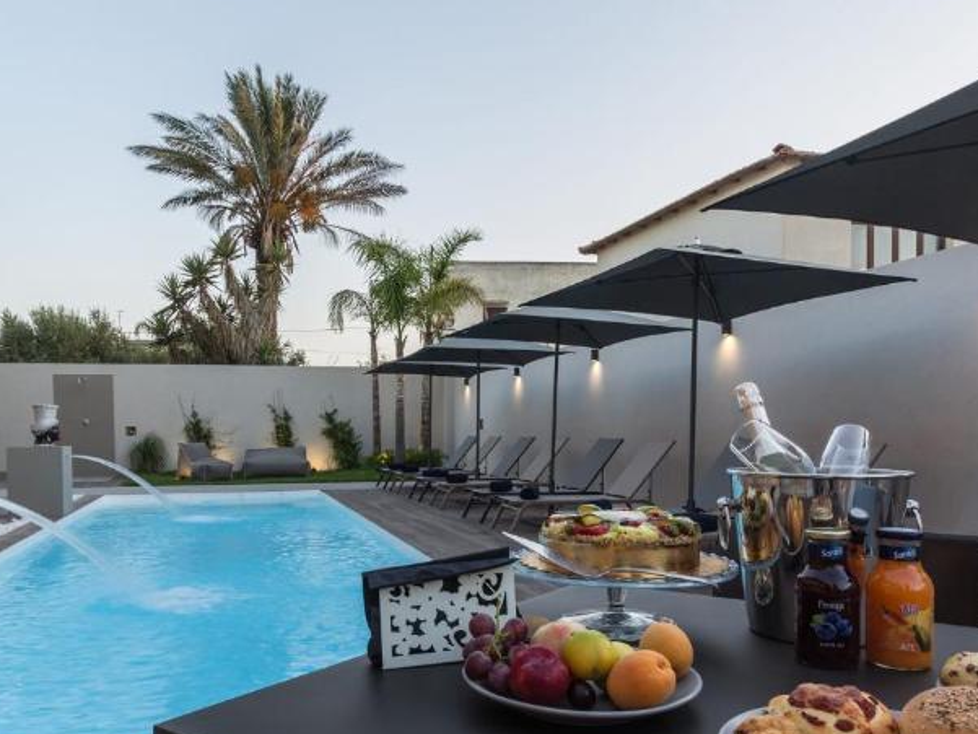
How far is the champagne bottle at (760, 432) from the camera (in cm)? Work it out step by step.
Opposite edges: (738, 383), (805, 474)
True size ≈ 17.1 cm
Size in pixels = √((805 − 738)² + (474 − 383)²) = 113 px
Focal length ≈ 840 px
Distance = focal length × true size / size in pixels = 840 × 17.1 / 113 = 127.1 cm
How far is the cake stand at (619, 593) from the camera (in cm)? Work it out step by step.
Opposite edges: (515, 571), (736, 575)
True size ≈ 35.5 cm
Size in pixels = √((736 − 515)² + (575 − 571)²) = 221 px
Distance = focal length × true size / size in pixels = 840 × 35.5 / 221 = 134.9 cm
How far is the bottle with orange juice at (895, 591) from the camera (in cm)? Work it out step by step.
Opposite edges: (900, 527), (900, 672)
True size ≈ 19.1 cm
Size in pixels = 672 − 527 = 145 px
Distance = focal length × true size / size in pixels = 840 × 19.1 / 145 = 110.6 cm
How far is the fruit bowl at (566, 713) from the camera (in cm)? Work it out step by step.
Opposite edges: (470, 692), (702, 689)
True size ≈ 25.7 cm
Size in pixels = √((702 − 470)² + (692 − 689)²) = 232 px
Distance = focal length × true size / size in pixels = 840 × 25.7 / 232 = 93.1 cm
